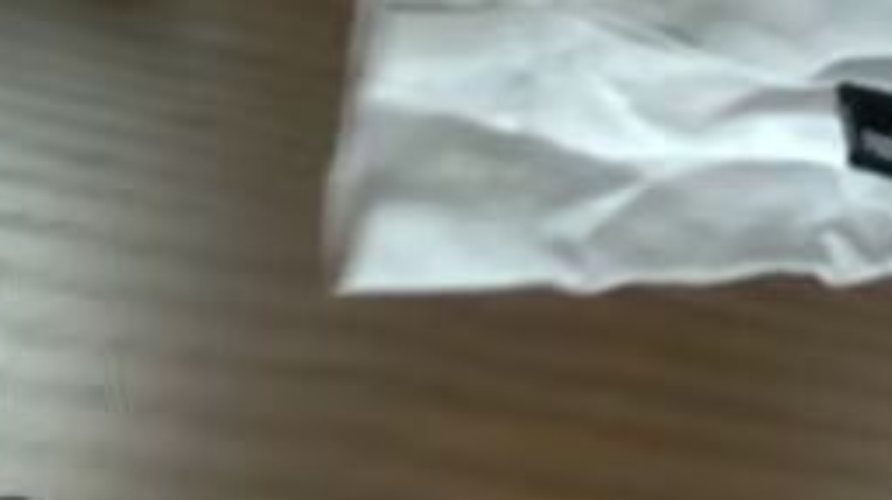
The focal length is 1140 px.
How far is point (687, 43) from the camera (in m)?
0.154
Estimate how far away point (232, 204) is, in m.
0.147
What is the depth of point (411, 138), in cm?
14.9
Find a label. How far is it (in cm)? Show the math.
Position in the image: (883, 131)
Edges: (880, 174), (886, 87)
Size in the image = √((886 - 880)² + (174 - 87)²) = 87 px
True size ≈ 1.4 cm
Depth = focal length × true size / size in the image = 1140 × 1.4 / 87 = 18.3 cm
